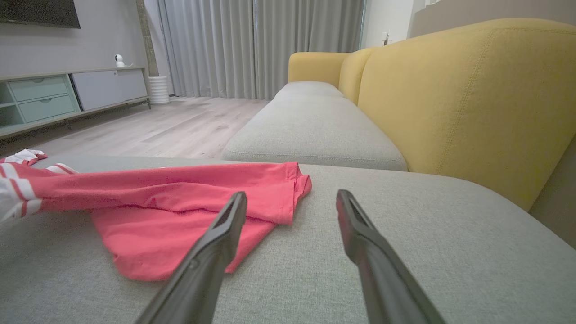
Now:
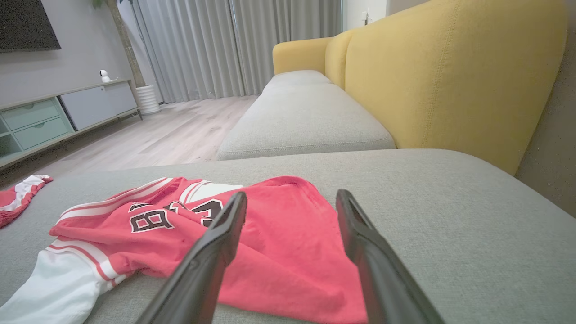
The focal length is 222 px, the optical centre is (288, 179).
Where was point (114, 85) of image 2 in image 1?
[128, 71]
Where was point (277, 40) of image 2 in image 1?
[294, 49]
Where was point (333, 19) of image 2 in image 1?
[352, 36]
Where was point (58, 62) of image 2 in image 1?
[74, 41]
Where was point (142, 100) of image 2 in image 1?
[153, 90]
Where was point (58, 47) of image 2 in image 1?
[78, 27]
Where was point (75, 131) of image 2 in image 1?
[81, 111]
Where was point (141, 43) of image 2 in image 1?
[160, 34]
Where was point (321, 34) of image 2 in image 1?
[339, 49]
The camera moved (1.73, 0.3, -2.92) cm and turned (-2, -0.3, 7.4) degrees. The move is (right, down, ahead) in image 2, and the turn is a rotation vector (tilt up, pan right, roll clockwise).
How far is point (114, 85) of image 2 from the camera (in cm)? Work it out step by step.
Match in image 1: (128, 71)
Lens distortion: small
Without the rotation = (128, 71) rotated by (2, 0.3, -7.4) degrees = (114, 84)
Parallax in y = 84 - 85 = -1 px, too small to triangulate
Estimated depth: about 238.4 cm
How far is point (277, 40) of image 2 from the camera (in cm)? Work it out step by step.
Match in image 1: (294, 49)
Lens distortion: small
Without the rotation = (294, 49) rotated by (2, 0.3, -7.4) degrees = (278, 39)
Parallax in x = 278 - 277 = 1 px, too small to triangulate
Estimated depth: about 330.1 cm
